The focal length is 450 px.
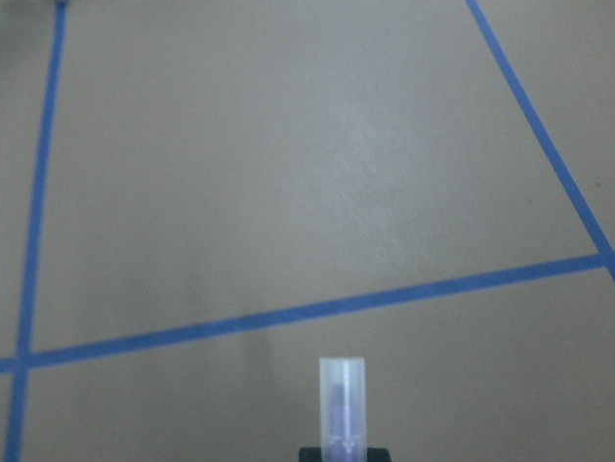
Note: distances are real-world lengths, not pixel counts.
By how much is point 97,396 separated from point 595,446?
30.0 cm

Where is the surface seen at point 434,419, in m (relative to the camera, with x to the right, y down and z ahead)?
(0.076, 0.112, 0.268)

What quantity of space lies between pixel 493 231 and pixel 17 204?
1.224 feet

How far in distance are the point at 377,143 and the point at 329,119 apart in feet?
0.158

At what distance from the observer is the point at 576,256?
316 millimetres

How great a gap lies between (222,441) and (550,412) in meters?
0.195

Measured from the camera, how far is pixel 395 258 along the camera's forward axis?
0.322 metres

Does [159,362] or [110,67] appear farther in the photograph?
[110,67]

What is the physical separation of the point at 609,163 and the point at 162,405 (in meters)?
0.373

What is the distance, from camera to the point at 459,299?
0.304 meters

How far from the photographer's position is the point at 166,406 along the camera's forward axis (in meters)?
0.279

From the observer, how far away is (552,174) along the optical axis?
351 millimetres

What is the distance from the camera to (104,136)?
15.54 inches

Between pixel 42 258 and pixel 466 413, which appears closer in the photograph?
pixel 466 413

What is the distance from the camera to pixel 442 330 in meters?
0.294

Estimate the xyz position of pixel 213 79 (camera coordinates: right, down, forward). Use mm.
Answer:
(-89, -143, 424)

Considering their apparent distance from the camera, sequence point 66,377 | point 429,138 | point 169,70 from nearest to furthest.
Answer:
point 66,377 < point 429,138 < point 169,70

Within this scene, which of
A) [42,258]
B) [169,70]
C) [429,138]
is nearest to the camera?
[42,258]

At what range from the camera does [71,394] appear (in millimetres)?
286

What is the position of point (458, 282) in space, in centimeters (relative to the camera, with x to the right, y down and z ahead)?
(10.3, 3.5, 30.9)

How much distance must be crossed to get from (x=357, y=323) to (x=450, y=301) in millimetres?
65

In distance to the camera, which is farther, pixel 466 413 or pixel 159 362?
pixel 159 362

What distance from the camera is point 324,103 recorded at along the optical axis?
0.402 meters
